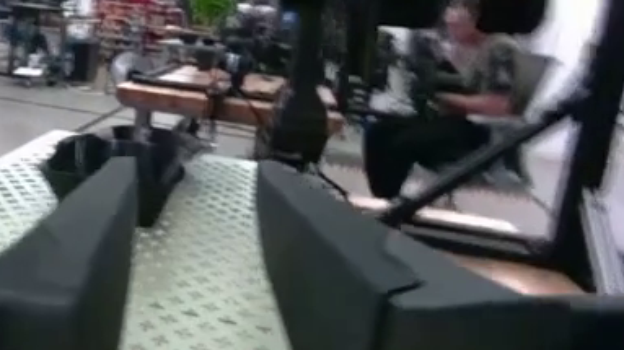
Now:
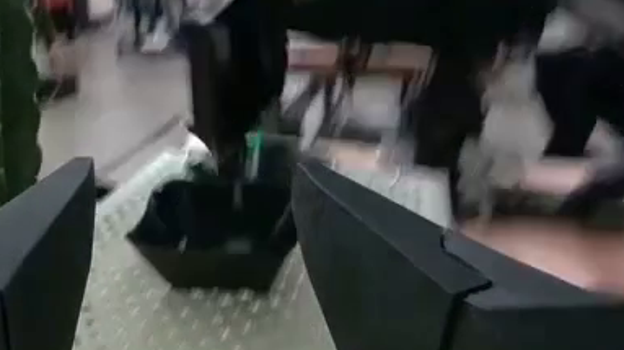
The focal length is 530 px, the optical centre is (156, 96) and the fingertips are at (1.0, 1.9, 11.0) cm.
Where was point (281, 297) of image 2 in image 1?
[163, 230]
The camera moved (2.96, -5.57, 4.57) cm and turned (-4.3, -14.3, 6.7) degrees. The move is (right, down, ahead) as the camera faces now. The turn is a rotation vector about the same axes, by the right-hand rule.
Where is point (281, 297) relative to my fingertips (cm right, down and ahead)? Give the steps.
Match in image 1: (163, 230)
Lens distortion: small
Corrected for the turn = (163, 230) rotated by (4.3, 14.3, -6.7) degrees = (311, 183)
Parallax in y = 183 - 297 = -114 px
Pixels from centre = 183 - 96 = 87 px
Depth = (focal length × move down - pixels from centre × move ahead) / parallax = (530 × (-5.57) - 87 × 4.57) / (-114) = (-2952.1 - 397.59) / (-114) = -3349.69 / (-114) = 29.4 cm
Right of the camera = (x - centre x) × depth / focal length = (281 - 156) × 29.4 / 530 = 6.9 cm
Down from the camera = (y - centre y) × depth / focal length = (297 - 96) × 29.4 / 530 = 11.1 cm
From the fingertips = (right, down, depth) - fingertips = (6.9, 11.1, 29.4) - (1.0, 1.9, 11.0) = (5.9, 9.2, 18.4) cm
If I closed now, would that point be between the fingertips? no
